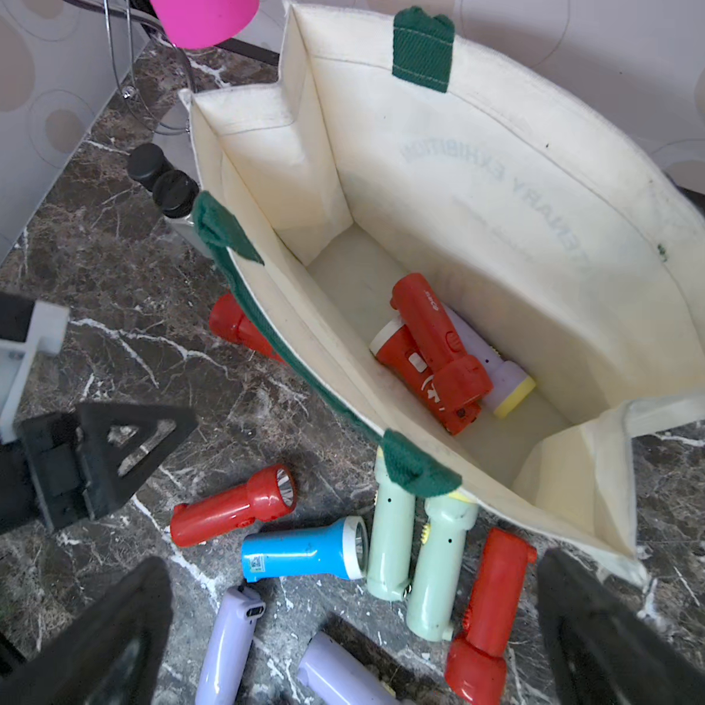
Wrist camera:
Operator: Zoomed in at the top of this image and scrolling down, which of the red flashlight located at (262,500) or the lilac flashlight located at (243,608) comes into view first?
Robot: The red flashlight.
Operator: With y measured upward from the image's bottom edge, is the y of the lilac flashlight located at (243,608) less than the y of the red flashlight located at (262,500)?
Robot: Yes.
